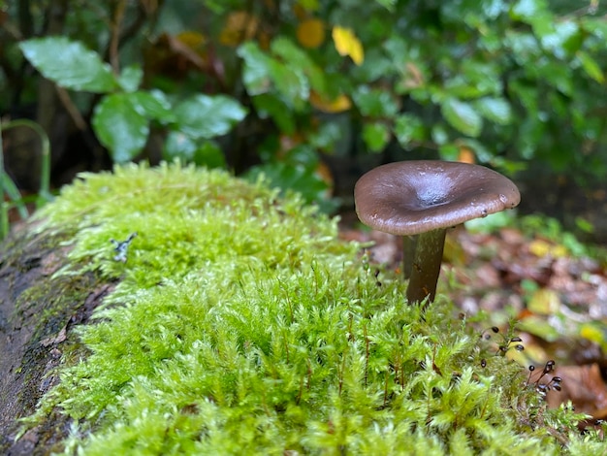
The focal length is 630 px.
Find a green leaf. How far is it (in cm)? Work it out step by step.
Location: (69, 64)
Edge pixels: (20, 43), (116, 84)
Size in the image = √((116 − 20)² + (84 − 43)²) = 104 px
Real size ≈ 8.0 cm
Distance = focal length × real size / size in the image = 630 × 8.0 / 104 = 48.5 cm
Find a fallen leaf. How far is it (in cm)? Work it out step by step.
Location: (348, 44)
Edge pixels: (334, 27), (362, 62)
Size in the image = √((362 − 334)² + (62 − 27)²) = 45 px
Real size ≈ 4.1 cm
Distance = focal length × real size / size in the image = 630 × 4.1 / 45 = 57.4 cm
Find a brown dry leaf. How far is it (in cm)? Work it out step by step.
Location: (239, 28)
Edge pixels: (221, 42), (254, 16)
Size in the image = √((254 − 221)² + (42 − 16)²) = 42 px
Real size ≈ 4.2 cm
Distance = focal length × real size / size in the image = 630 × 4.2 / 42 = 63.0 cm
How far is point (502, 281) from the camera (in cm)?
72.0
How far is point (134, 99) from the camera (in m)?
0.49
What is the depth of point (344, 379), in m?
0.27
